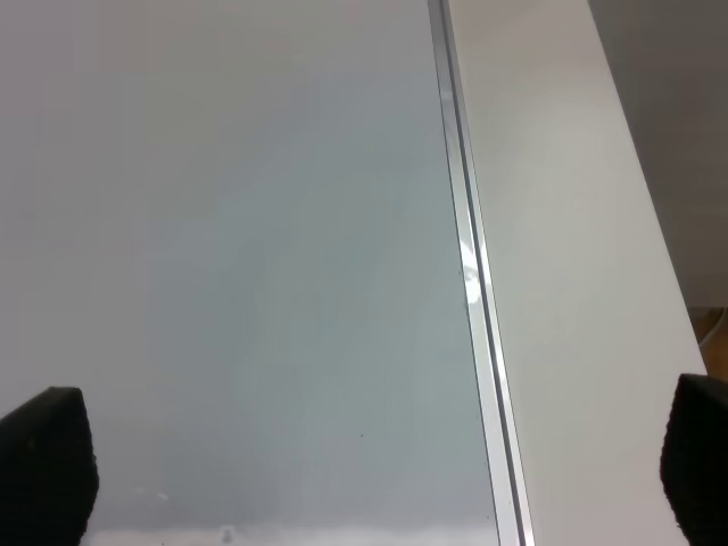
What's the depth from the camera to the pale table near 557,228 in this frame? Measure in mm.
456 millimeters
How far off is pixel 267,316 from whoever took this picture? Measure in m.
0.399 meters
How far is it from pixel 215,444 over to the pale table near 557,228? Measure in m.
0.258 meters
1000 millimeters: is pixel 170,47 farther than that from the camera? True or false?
false
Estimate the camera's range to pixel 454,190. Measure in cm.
47.1 centimeters
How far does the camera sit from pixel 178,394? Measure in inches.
14.4 inches
